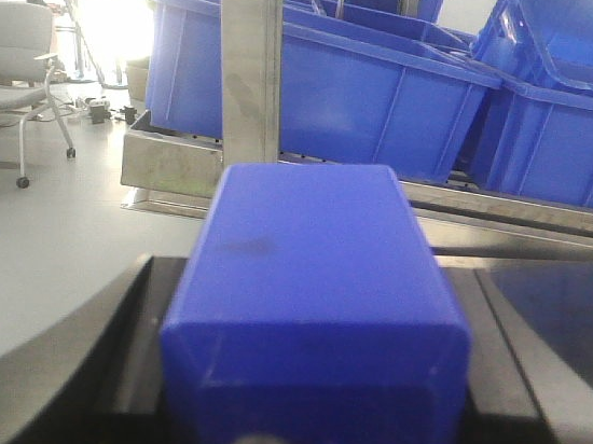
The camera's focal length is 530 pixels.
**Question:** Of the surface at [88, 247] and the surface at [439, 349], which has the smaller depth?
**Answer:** The surface at [439, 349].

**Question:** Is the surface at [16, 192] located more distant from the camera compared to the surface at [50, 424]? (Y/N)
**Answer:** Y.

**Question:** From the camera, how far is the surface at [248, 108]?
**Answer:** 0.576 m.

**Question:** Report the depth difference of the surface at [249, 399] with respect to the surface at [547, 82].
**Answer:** -0.600 m.

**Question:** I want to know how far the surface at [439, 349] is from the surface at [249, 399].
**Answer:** 0.027 m.

